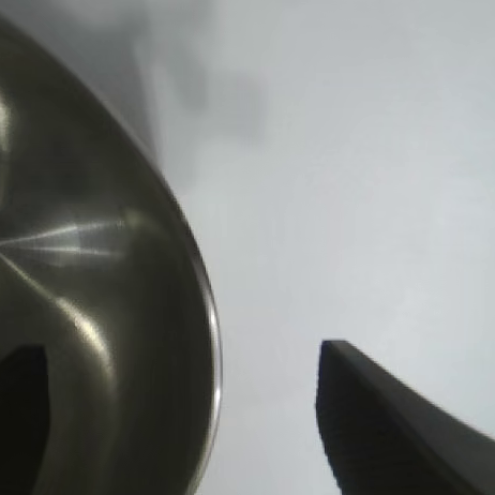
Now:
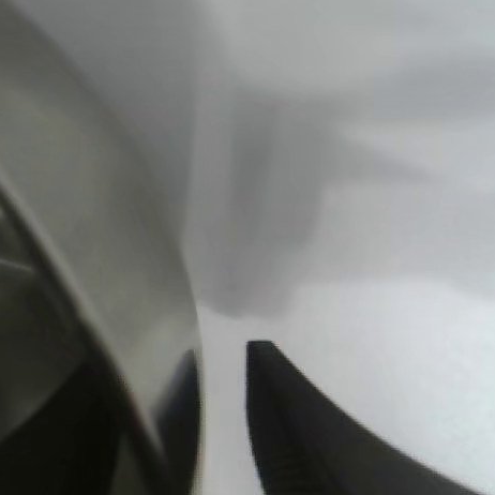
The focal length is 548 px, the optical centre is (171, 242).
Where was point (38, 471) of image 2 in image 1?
on the gripper
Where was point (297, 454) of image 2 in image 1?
on the gripper
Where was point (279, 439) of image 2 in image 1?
on the gripper
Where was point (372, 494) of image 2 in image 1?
on the gripper
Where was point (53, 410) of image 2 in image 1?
on the gripper
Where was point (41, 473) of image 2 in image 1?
on the gripper
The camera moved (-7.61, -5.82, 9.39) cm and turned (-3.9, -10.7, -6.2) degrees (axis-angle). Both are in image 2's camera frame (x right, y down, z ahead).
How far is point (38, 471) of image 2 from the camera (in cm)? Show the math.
Match in image 1: it moves with the camera, so can't triangulate
Depth by eye ≈ 7.2 cm
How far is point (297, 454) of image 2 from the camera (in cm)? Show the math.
Match in image 1: it moves with the camera, so can't triangulate
Depth by eye ≈ 8.1 cm
